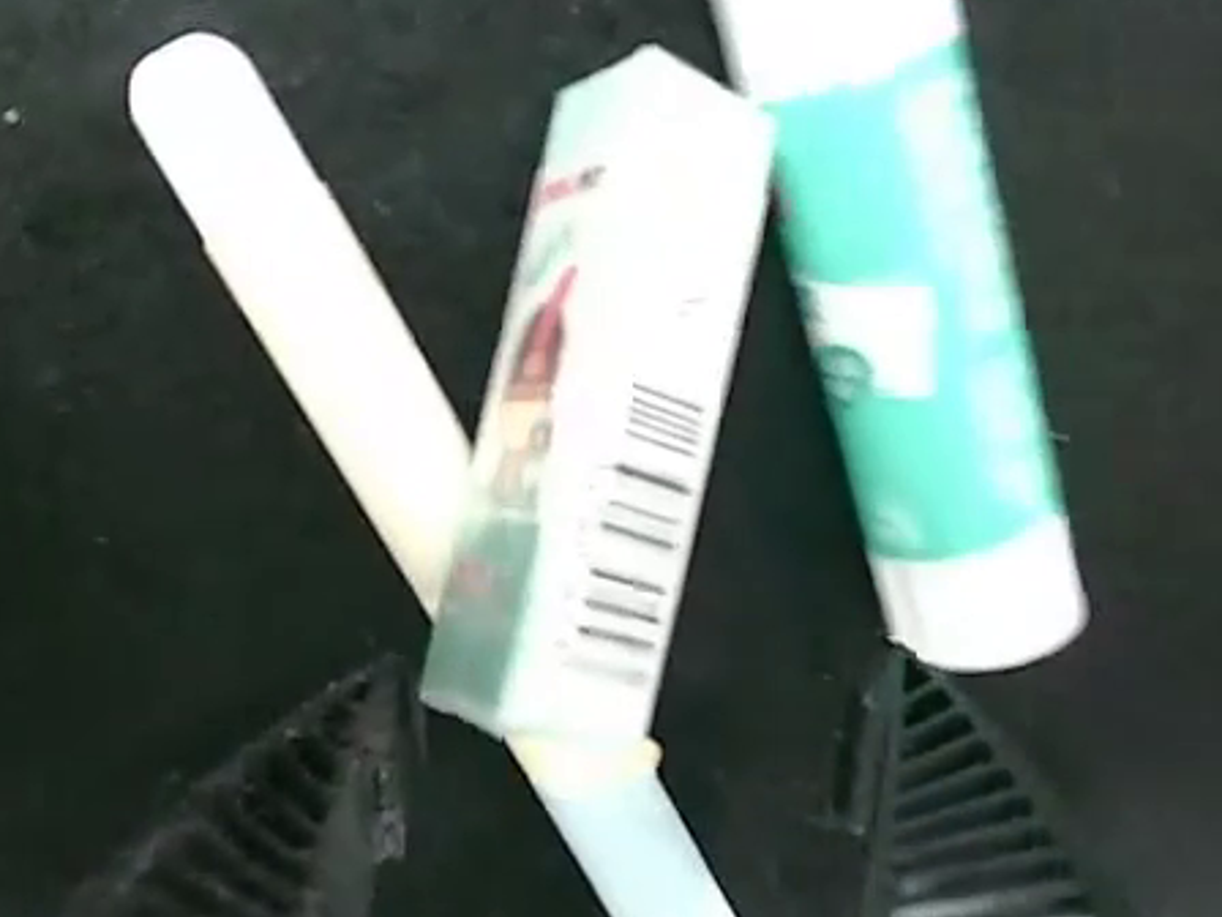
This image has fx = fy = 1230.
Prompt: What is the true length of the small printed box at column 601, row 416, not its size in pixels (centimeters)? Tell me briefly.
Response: I make the small printed box at column 601, row 416 about 5.8 centimetres.

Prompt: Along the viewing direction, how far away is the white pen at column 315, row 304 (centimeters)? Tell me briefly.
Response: Maybe 11.4 centimetres.

